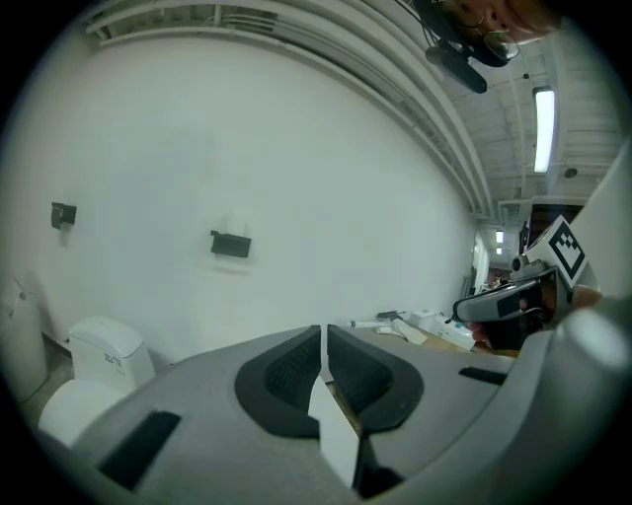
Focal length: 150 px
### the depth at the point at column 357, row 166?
90.9 centimetres

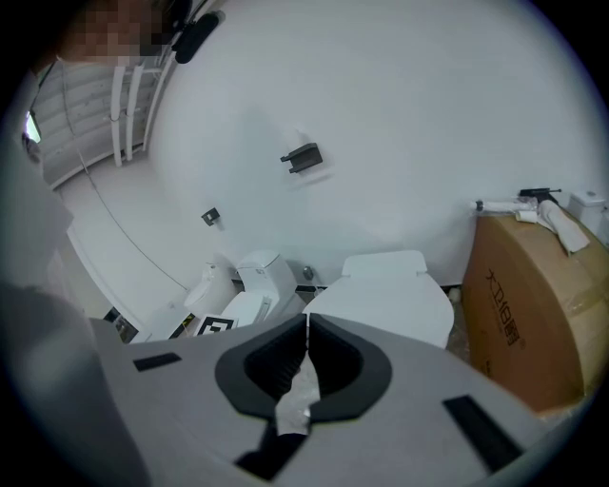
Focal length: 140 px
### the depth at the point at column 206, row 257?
205.8 centimetres

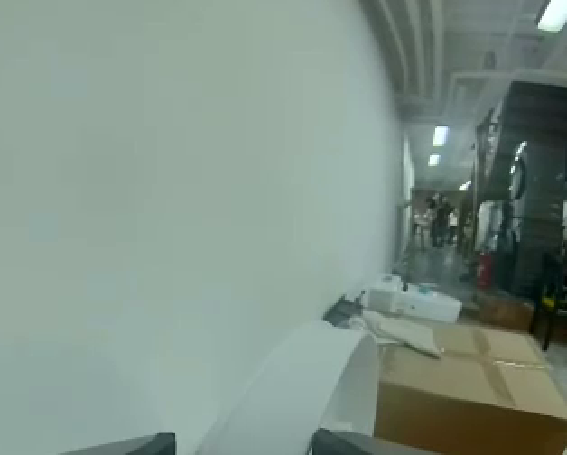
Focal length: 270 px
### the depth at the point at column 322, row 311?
96.1 centimetres

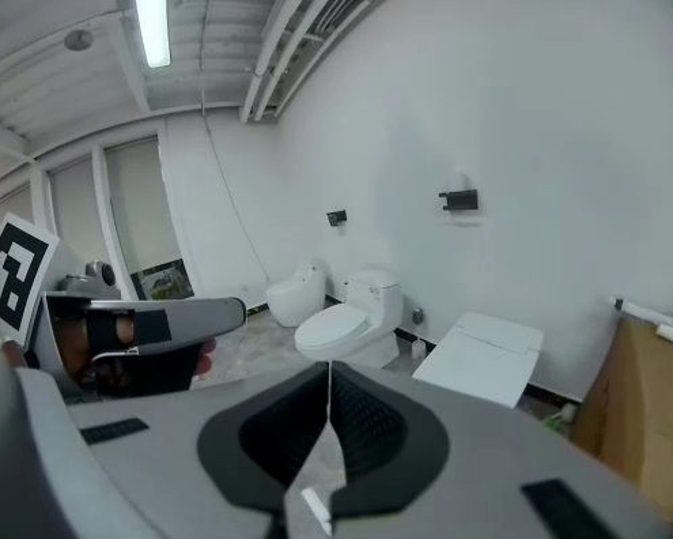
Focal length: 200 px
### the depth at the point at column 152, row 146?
179.6 centimetres

